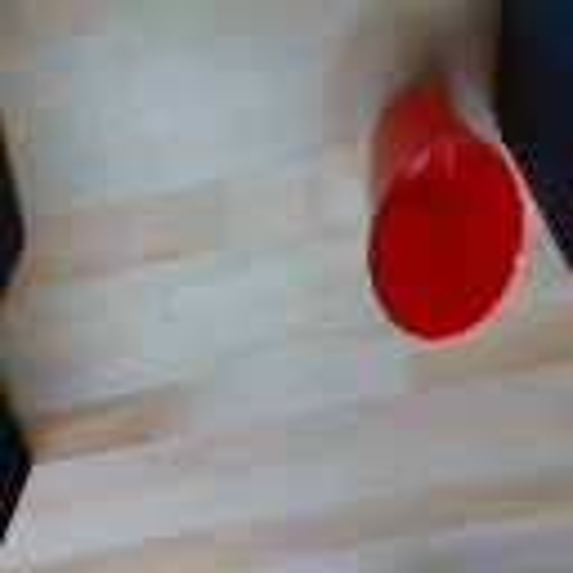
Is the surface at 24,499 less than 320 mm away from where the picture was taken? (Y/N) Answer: N
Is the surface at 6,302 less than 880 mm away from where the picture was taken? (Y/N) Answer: Y
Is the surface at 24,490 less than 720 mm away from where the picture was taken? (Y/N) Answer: Y
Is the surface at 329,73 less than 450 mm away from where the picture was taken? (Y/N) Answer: Y
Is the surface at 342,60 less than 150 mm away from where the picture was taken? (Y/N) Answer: N
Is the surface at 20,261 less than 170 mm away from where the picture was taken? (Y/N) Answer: N
